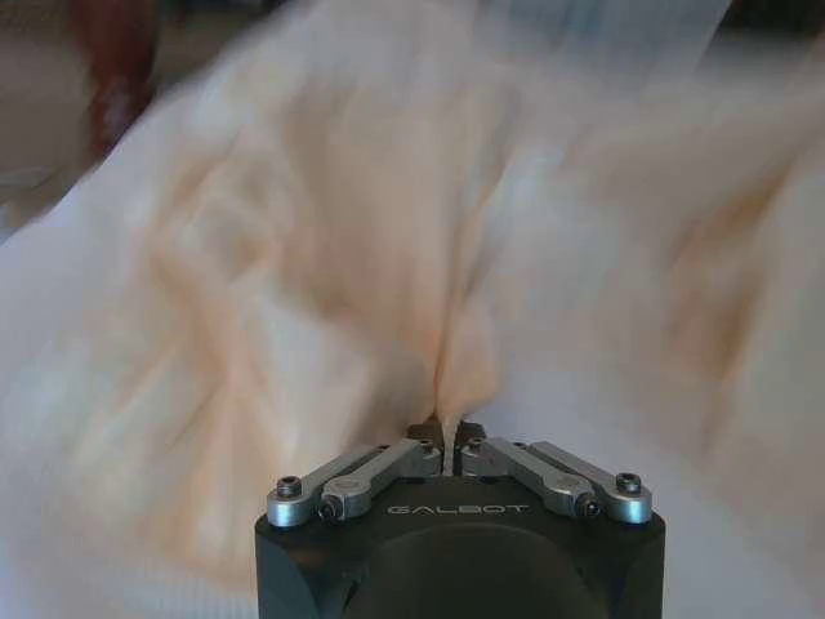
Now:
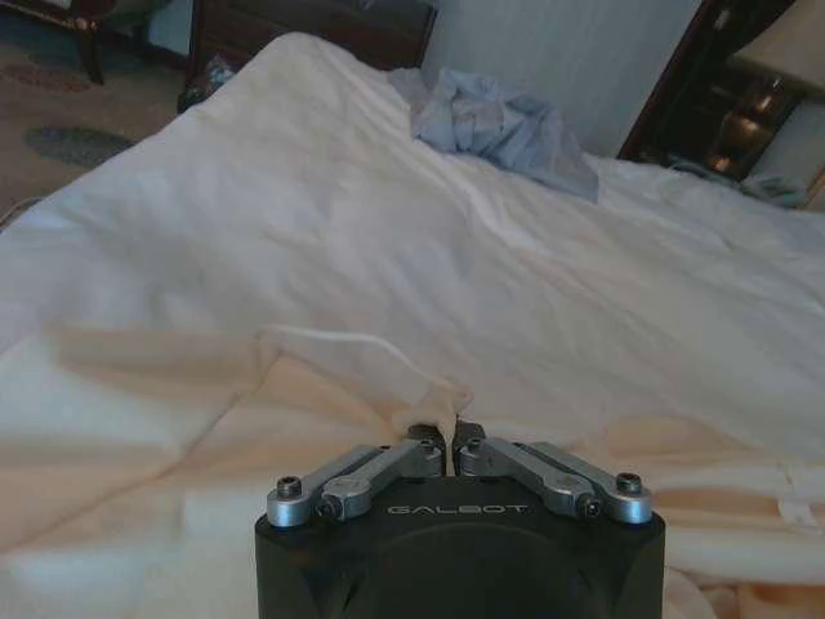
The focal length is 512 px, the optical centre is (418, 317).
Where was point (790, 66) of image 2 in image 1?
out of view
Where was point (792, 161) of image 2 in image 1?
out of view
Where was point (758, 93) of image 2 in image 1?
out of view
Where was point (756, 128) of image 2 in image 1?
out of view
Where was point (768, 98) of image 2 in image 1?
out of view
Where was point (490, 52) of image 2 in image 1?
out of view
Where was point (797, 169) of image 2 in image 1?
out of view
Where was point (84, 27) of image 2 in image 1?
out of view
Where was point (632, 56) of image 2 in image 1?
out of view
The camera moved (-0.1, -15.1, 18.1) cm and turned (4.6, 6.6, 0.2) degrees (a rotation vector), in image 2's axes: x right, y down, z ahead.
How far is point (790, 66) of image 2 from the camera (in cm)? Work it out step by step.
In image 1: out of view, so can't triangulate
Estimated depth ≈ 197.1 cm
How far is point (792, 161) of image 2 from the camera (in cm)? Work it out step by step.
In image 1: out of view, so can't triangulate
Estimated depth ≈ 223.4 cm
